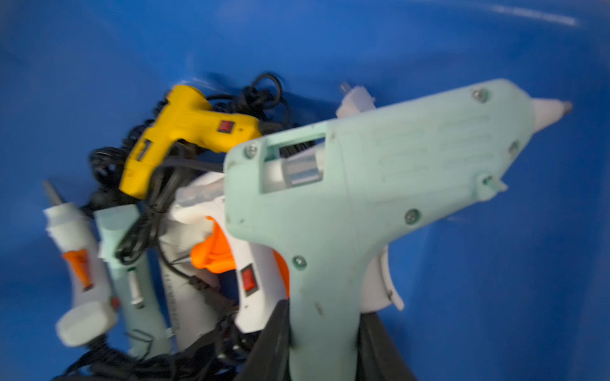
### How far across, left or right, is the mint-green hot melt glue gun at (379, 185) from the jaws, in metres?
0.017 m right

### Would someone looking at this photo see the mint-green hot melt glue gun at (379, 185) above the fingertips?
yes

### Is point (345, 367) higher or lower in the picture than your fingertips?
lower

